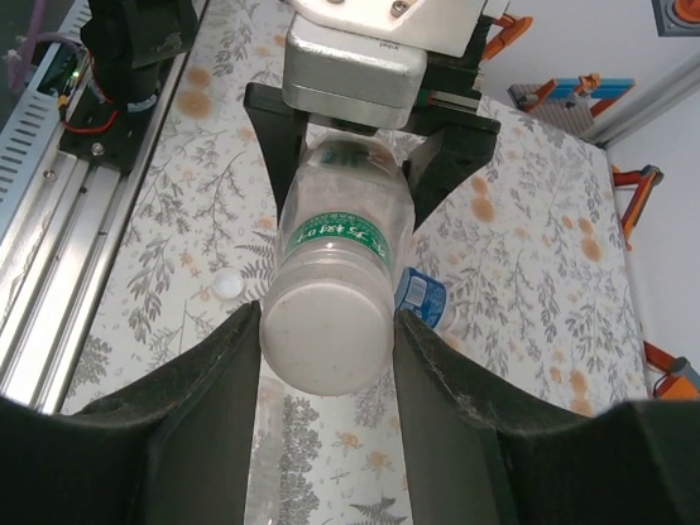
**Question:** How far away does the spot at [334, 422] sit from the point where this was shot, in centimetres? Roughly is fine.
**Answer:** About 49 cm.

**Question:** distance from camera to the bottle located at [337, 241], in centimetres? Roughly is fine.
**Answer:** About 16 cm.

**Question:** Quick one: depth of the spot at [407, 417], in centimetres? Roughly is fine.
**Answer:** About 12 cm.

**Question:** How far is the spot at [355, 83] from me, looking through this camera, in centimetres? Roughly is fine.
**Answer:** About 15 cm.

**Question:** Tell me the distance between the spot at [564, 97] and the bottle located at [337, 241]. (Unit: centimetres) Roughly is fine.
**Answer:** About 88 cm.

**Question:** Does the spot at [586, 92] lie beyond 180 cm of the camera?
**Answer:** No.

